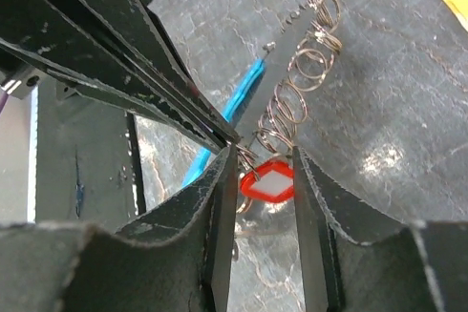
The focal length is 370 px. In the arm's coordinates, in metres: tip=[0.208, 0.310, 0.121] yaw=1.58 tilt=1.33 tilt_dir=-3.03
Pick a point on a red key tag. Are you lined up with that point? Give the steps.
Red key tag: at (268, 183)
Spot straight below the gripper: (282, 169)
Gap right in the picture ≈ -0.010 m
Gap up in the picture ≈ -0.003 m
Picture right, in the arm's axes = (cos(yaw), sin(yaw)) = (cos(1.58), sin(1.58)) = (-0.009, 1.000)
Picture up, in the arm's axes = (-sin(yaw), cos(yaw)) = (-1.000, -0.009)
Move = gap right * picture right + gap up * picture up = -0.010 * (-0.009, 1.000) + (-0.003) * (-1.000, -0.009) = (0.003, -0.010) m
Target = tip + move = (0.208, 0.310) + (0.003, -0.010) = (0.211, 0.300) m
Distance to move = sqrt(0.003^2 + (-0.010)^2) = 0.010 m
Lined up (within 0.02 m)? 0.010 < 0.02, so yes
